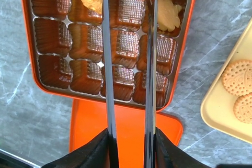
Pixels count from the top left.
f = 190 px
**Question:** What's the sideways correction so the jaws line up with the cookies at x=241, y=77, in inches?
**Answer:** right 5.4 in

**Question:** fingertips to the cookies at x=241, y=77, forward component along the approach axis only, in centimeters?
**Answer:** ~10.7 cm

